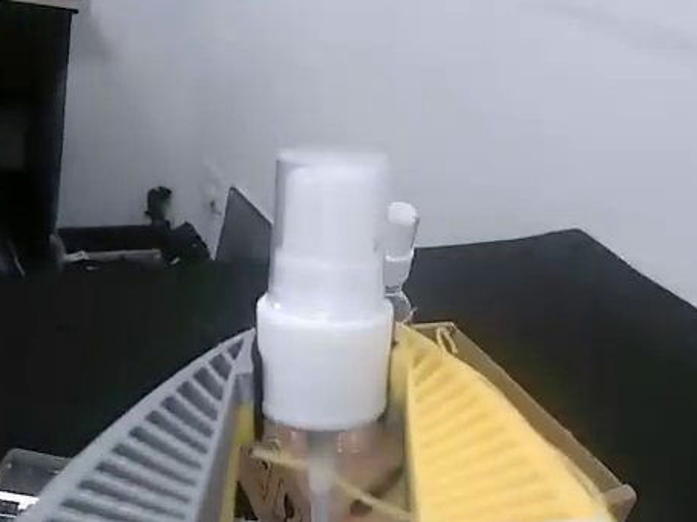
Operator: If I'm looking through this camera, how far away is the spot at (115, 91), in inches? A rough figure will do.
Robot: The camera is 60 in from the spot at (115, 91).
Operator: Out of the spot at (333, 52) and the white wall seen at (572, 52), which is closer in?
Robot: The white wall seen at (572, 52) is in front.
Operator: Please tell me whether the spot at (80, 328) or the spot at (634, 163) is farther from the camera.
Robot: Looks like the spot at (634, 163).
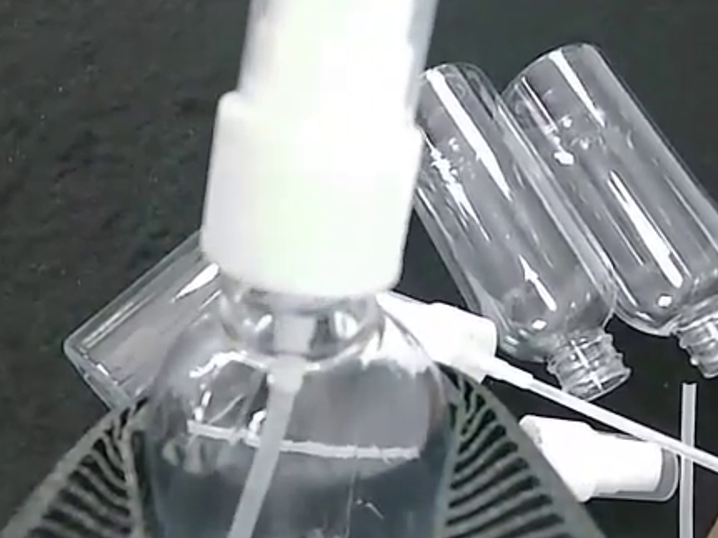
Operator: If I'm looking through this camera, how far away is the spot at (572, 149), in inches? A rough figure will do.
Robot: The camera is 10 in from the spot at (572, 149).
Operator: Please tell me whether the spot at (125, 239) or the spot at (522, 307) is farther from the camera.
Robot: Looks like the spot at (125, 239).
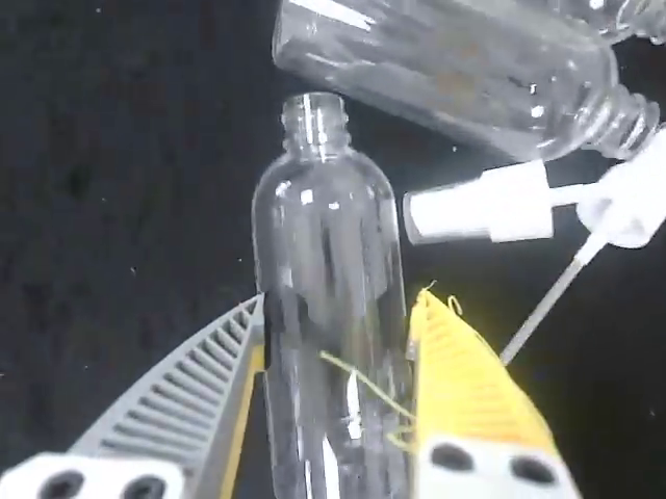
Operator: If I'm looking through this camera, how far away is the uncapped bottle seen at (328, 261), in inches? A rough figure will do.
Robot: The camera is 5 in from the uncapped bottle seen at (328, 261).
Operator: Please tell me whether the spot at (314, 281) or the spot at (316, 73) is farther from the camera.
Robot: Looks like the spot at (316, 73).
